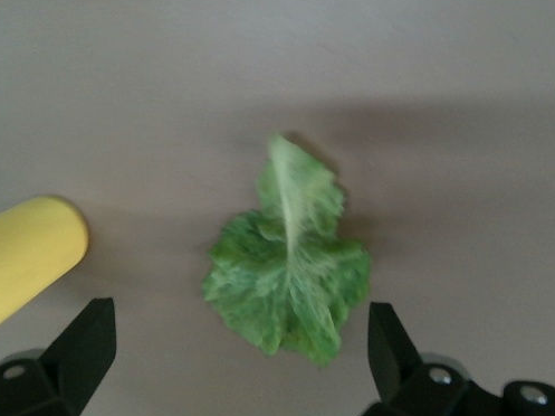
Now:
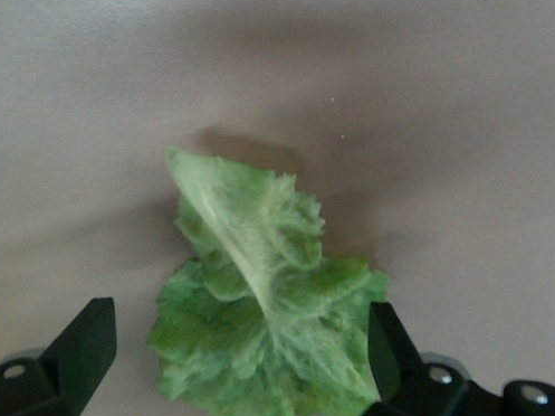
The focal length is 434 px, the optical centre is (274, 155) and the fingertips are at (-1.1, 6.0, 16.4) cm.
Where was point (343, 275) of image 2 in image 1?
[344, 247]
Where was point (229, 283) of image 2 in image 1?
[272, 229]
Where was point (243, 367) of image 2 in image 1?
[262, 286]
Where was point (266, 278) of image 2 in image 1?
[297, 232]
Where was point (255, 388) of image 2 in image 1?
[261, 312]
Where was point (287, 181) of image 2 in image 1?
[329, 175]
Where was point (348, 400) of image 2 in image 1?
[320, 337]
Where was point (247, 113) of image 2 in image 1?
[318, 130]
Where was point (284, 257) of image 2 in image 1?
[312, 221]
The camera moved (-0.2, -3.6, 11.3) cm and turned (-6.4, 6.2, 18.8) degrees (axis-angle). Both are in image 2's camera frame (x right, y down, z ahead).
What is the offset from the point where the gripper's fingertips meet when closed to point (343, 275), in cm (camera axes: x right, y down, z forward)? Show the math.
Same point in image 1: (344, 247)
Lens distortion: small
Without the rotation = (344, 247) rotated by (6.4, -6.2, -18.8) degrees = (314, 178)
Parallax in y = 178 - 275 = -97 px
Pixels from centre = 178 - 155 = 23 px
Depth = (focal length × move down - pixels from centre × move ahead) / parallax = (434 × (-3.6) - 23 × 11.3) / (-97) = (-1562.4 - 259.9) / (-97) = -1822.3 / (-97) = 18.8 cm
Right of the camera = (x - centre x) × depth / focal length = (343 - 274) × 18.8 / 434 = 3.0 cm
Down from the camera = (y - centre y) × depth / focal length = (275 - 155) × 18.8 / 434 = 5.2 cm
From the fingertips = (right, down, depth) - fingertips = (3.0, 5.2, 18.8) - (-1.1, 6.0, 16.4) = (4.1, -0.8, 2.4) cm
Between the fingers? no
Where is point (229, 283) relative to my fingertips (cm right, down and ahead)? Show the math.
Same point in image 1: (272, 229)
Lens distortion: small
Without the rotation = (272, 229) rotated by (6.4, -6.2, -18.8) degrees = (242, 185)
Parallax in y = 185 - 283 = -98 px
Pixels from centre = 185 - 155 = 30 px
Depth = (focal length × move down - pixels from centre × move ahead) / parallax = (434 × (-3.6) - 30 × 11.3) / (-98) = (-1562.4 - 339) / (-98) = -1901.4 / (-98) = 19.4 cm
Right of the camera = (x - centre x) × depth / focal length = (229 - 274) × 19.4 / 434 = -2.0 cm
Down from the camera = (y - centre y) × depth / focal length = (283 - 155) × 19.4 / 434 = 5.7 cm
From the fingertips = (right, down, depth) - fingertips = (-2.0, 5.7, 19.4) - (-1.1, 6.0, 16.4) = (-0.9, -0.3, 3.0) cm
Between the fingers? no
